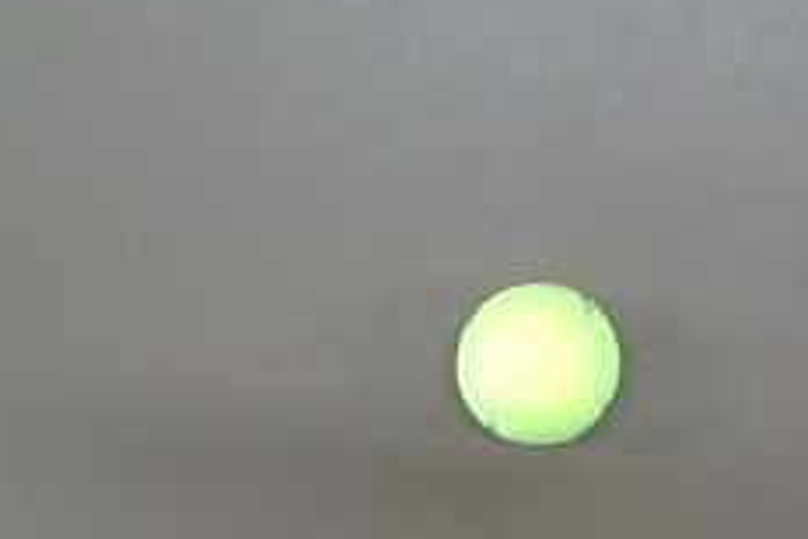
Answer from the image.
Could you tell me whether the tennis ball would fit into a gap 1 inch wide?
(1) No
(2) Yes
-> 1
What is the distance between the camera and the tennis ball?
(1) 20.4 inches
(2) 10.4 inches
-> 1
